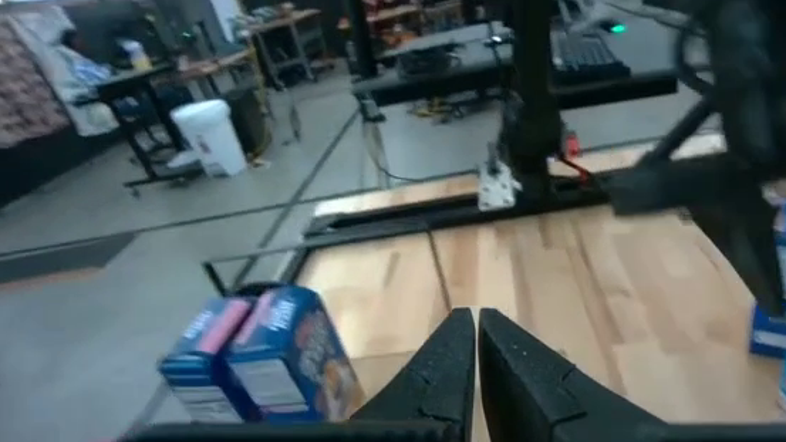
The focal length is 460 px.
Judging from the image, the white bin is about 0.6m long.
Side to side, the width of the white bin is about 0.4m.
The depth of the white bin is 3.9m.
